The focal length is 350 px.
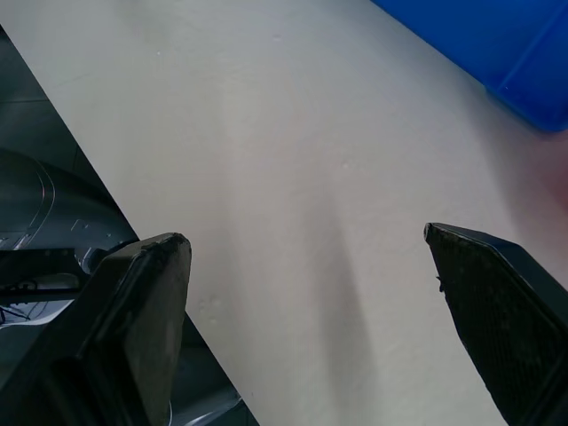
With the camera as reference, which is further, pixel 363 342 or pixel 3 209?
pixel 3 209

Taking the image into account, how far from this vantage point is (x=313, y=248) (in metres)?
0.18

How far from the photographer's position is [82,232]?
0.44 meters

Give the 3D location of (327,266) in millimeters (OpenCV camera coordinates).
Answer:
(22, 28, 173)

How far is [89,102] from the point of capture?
0.22 meters

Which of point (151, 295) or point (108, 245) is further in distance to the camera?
point (108, 245)

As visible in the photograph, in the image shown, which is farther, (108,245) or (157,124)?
(108,245)

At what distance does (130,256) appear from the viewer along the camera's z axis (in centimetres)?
7.1

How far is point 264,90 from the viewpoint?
22.1 centimetres

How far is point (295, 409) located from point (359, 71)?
0.20m

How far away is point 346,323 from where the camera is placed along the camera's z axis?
0.16m

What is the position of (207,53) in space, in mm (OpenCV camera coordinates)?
(-53, -107, 237)

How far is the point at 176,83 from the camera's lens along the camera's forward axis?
0.746 feet

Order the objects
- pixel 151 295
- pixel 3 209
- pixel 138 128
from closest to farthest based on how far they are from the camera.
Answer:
pixel 151 295 → pixel 138 128 → pixel 3 209

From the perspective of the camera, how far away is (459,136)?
198mm

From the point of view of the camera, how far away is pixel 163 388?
0.07m

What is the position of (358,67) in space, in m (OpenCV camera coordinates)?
(0.048, -0.092, 0.223)

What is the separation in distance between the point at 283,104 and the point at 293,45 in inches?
2.00

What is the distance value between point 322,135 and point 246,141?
1.78 inches

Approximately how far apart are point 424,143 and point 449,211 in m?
0.04

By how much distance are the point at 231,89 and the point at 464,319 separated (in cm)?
19.2

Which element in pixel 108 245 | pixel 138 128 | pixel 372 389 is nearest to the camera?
pixel 372 389
